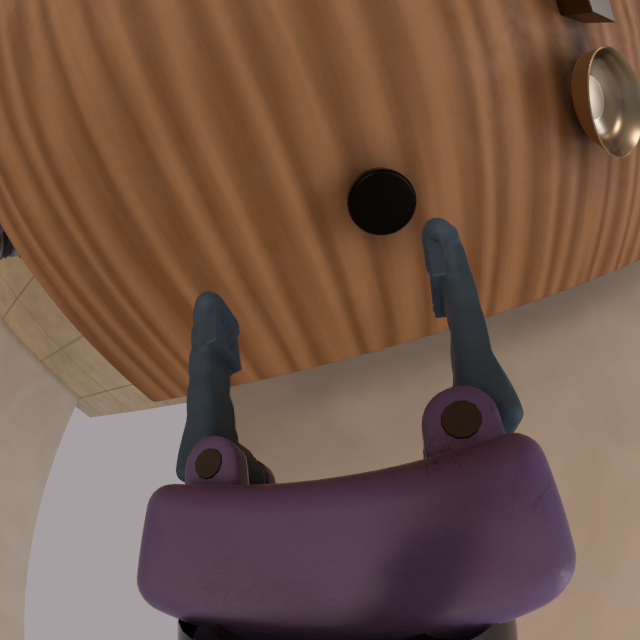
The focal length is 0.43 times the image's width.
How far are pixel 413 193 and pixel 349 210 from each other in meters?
0.06

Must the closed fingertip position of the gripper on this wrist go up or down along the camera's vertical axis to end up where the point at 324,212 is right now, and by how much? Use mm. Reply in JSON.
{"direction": "up", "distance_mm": 80}

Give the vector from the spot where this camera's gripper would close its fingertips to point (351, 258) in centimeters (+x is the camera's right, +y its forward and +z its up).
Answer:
(3.2, 15.0, 4.3)

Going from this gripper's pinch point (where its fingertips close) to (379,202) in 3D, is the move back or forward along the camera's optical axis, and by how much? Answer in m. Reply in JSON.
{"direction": "forward", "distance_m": 0.076}

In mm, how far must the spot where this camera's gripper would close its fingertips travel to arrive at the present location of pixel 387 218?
121

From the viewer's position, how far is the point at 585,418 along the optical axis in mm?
580

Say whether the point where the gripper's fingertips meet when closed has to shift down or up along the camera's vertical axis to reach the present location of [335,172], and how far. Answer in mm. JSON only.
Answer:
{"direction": "up", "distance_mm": 110}

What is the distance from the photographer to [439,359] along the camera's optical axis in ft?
3.26

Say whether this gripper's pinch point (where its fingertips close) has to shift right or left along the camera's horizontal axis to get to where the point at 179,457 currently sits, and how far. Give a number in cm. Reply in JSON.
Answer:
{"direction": "left", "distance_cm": 4.4}

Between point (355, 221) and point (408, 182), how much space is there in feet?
0.18

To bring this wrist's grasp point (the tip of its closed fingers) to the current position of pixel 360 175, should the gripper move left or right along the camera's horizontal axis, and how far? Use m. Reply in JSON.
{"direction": "right", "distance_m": 0.032}

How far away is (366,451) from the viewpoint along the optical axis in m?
0.84

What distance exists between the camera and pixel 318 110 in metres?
0.19

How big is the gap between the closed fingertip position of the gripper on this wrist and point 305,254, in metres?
0.15

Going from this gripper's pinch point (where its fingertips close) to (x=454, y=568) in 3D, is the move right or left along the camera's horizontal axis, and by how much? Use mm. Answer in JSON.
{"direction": "right", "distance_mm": 18}

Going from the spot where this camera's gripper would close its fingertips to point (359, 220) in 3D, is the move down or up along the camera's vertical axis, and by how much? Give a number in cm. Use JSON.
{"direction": "up", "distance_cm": 6.2}

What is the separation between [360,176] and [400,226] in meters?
0.06

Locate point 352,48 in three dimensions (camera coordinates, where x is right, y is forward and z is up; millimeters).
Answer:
(26, 148, 220)

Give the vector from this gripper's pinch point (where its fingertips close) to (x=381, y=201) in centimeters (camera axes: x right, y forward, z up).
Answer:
(5.0, 7.5, 7.5)

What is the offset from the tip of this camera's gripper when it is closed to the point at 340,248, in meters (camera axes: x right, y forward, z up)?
(0.020, 0.142, 0.051)
